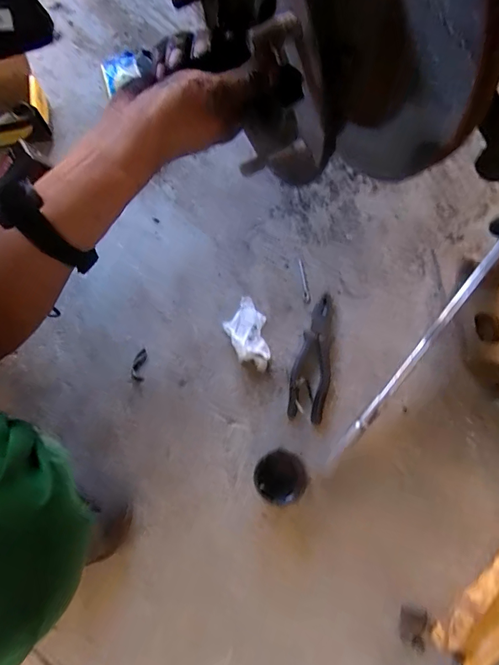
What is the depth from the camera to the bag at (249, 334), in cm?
61.0
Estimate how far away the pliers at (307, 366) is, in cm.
60.9
